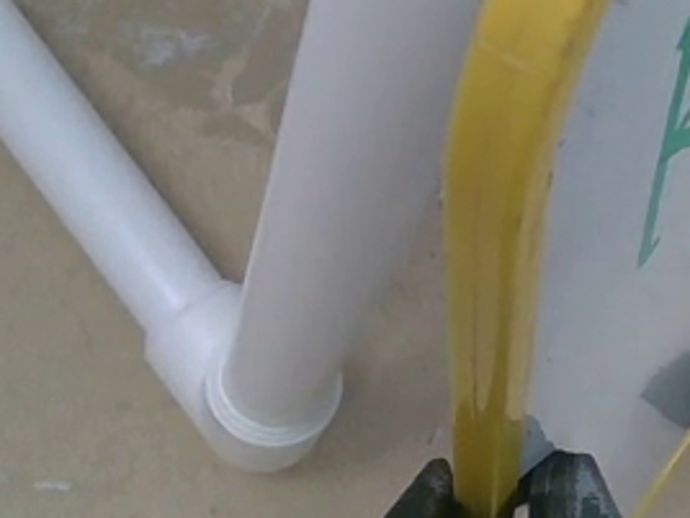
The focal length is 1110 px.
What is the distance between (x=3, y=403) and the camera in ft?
1.056

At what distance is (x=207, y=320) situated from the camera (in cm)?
30.5

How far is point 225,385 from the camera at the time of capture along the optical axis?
0.277m

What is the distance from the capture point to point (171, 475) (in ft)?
1.051

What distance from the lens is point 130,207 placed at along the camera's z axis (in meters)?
0.318

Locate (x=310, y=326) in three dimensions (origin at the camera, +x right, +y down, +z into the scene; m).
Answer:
(-0.006, 0.013, 0.220)

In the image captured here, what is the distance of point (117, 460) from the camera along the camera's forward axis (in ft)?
1.050

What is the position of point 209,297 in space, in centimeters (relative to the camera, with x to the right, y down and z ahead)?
(-3.4, 1.1, 30.9)

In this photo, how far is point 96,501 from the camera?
0.316 meters

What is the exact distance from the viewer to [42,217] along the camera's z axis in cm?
34.1

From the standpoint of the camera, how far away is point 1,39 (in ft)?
1.081
